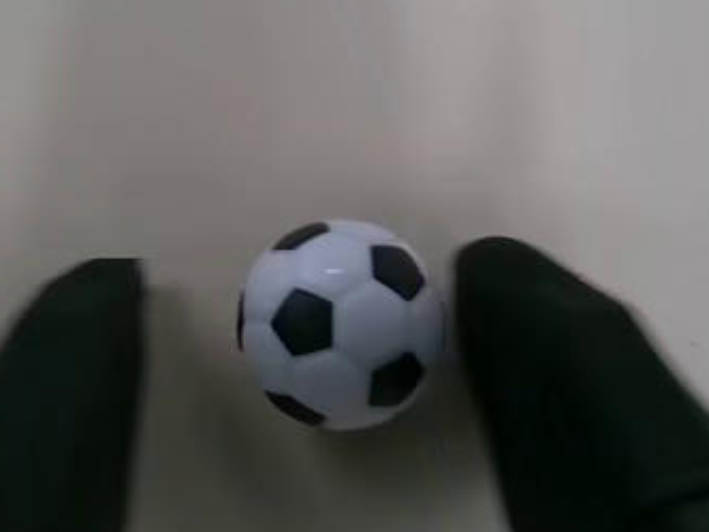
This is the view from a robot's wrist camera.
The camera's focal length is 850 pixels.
How far are pixel [186, 347] and the soccer ball at [344, 325] from each other?
Answer: Approximately 2.4 centimeters.
From where this photo was taken, how far away is the soccer ball at [344, 325]?
Answer: Approximately 8.6 centimeters.
Report the depth value at pixel [338, 291].
Answer: Approximately 8.6 centimeters.
distance camera pixel [449, 195]
Answer: Approximately 10.9 centimeters.
What depth does the camera see pixel [280, 178] at?
Answer: Approximately 10.8 centimeters.
Depth estimate for pixel [637, 330], please.
Answer: Approximately 8.1 centimeters.
